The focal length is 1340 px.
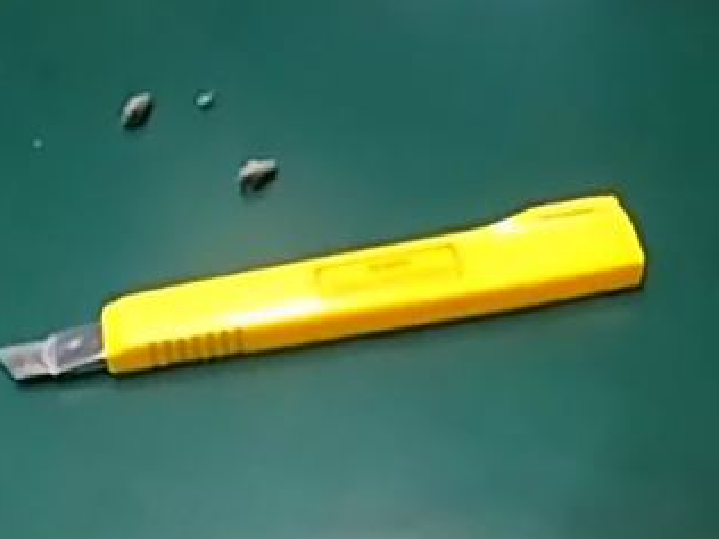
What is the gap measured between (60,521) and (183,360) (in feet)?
0.138

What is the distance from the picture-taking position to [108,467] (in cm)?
26.4

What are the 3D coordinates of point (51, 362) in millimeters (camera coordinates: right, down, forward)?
(-65, 20, 280)

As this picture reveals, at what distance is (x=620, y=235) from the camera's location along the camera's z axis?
29.1 centimetres

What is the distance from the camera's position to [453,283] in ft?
0.922

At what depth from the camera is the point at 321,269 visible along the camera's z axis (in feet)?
0.927

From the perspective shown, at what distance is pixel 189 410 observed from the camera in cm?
27.2

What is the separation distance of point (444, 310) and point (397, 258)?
0.015 m

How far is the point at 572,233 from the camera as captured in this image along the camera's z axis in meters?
0.289

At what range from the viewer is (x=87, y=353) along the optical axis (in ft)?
0.911

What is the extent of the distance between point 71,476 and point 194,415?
0.027 metres

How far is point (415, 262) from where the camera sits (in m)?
0.283

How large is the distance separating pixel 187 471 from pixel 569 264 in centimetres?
9.1

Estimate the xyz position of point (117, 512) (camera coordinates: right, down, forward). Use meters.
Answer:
(-0.047, 0.047, 0.258)

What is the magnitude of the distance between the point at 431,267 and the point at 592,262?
0.114 ft

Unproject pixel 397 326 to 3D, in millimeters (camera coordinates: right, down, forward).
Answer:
(8, 12, 281)

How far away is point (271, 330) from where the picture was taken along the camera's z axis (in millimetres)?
278
